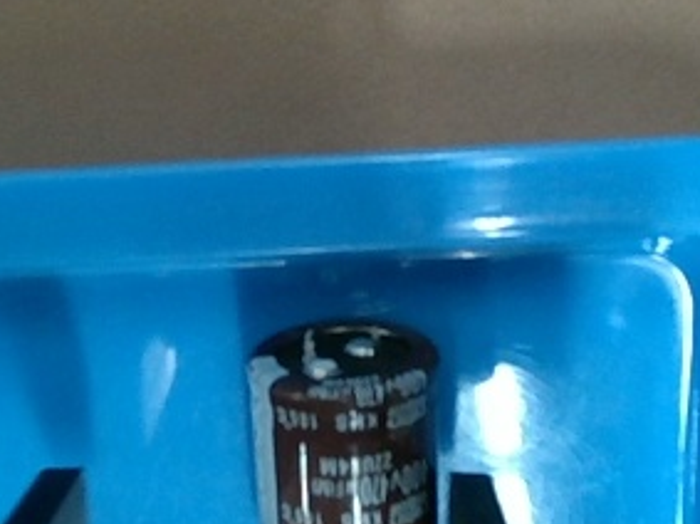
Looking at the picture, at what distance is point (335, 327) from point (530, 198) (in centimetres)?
4.5

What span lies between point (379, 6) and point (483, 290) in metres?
0.051

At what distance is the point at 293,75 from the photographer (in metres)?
0.157

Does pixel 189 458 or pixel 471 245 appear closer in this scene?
pixel 471 245

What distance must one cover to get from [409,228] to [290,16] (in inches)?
1.81

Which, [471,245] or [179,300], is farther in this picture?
[179,300]

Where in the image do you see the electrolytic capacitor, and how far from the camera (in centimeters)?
(354,485), 14.4 centimeters

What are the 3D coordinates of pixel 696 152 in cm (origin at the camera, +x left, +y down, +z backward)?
(-4.6, -1.5, -12.7)

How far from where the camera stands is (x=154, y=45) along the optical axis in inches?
6.10

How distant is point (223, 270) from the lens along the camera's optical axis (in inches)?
6.46

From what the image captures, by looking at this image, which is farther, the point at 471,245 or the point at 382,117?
the point at 382,117

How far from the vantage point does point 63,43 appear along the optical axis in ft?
0.508

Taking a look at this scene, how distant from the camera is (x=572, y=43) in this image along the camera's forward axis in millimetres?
155

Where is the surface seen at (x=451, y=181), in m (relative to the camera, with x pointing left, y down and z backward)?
(-0.014, -0.011, -0.128)

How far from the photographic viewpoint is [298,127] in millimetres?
159

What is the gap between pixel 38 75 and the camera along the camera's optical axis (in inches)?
6.16

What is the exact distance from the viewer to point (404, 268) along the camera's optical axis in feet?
0.537

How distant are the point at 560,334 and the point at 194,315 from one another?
63 millimetres
